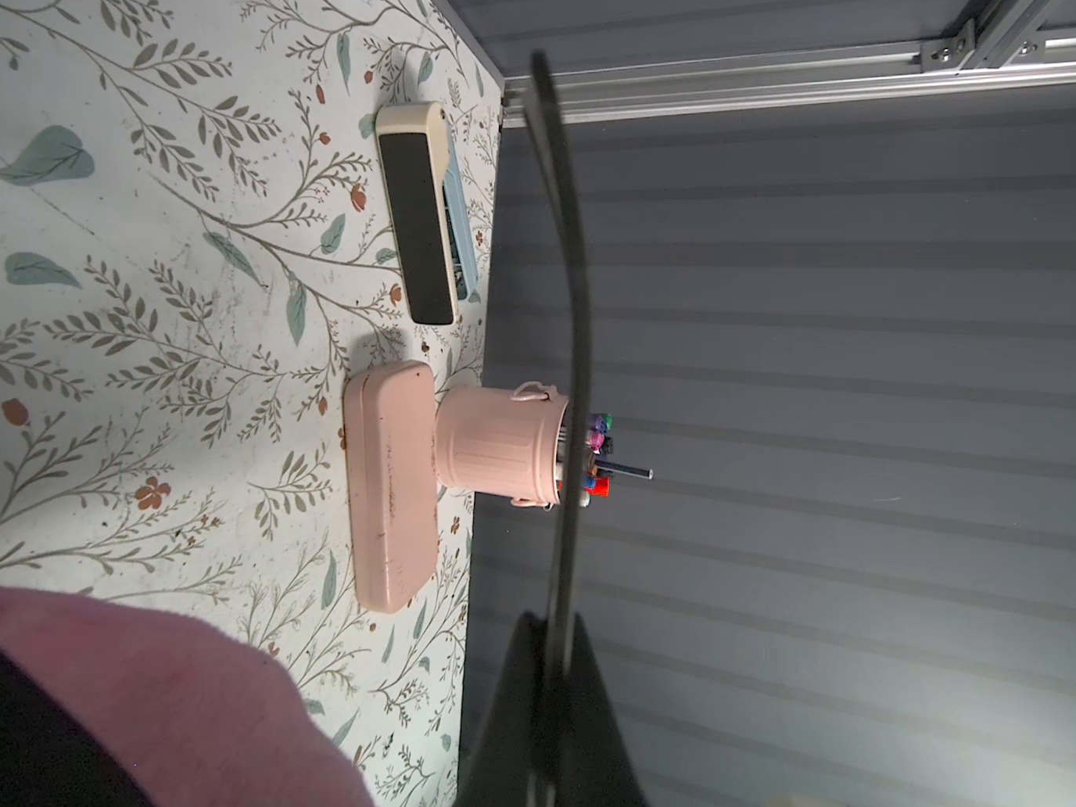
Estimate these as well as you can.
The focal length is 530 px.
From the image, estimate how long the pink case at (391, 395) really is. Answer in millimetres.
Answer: 166 mm
